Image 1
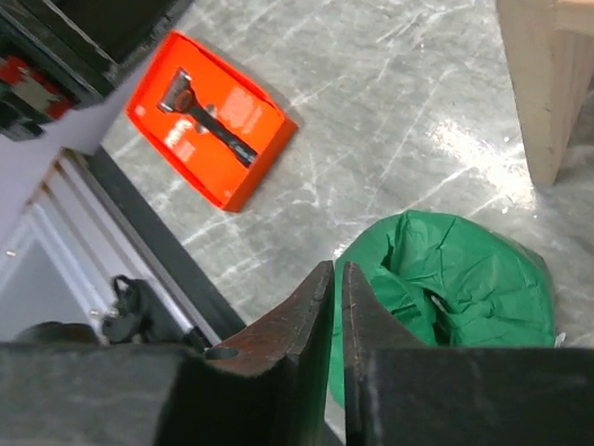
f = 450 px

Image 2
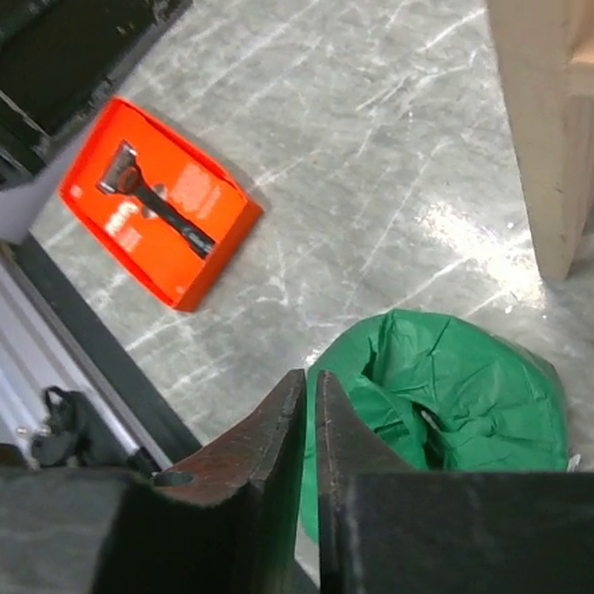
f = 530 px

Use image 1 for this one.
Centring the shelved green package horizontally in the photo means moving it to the left.
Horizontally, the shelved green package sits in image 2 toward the right.
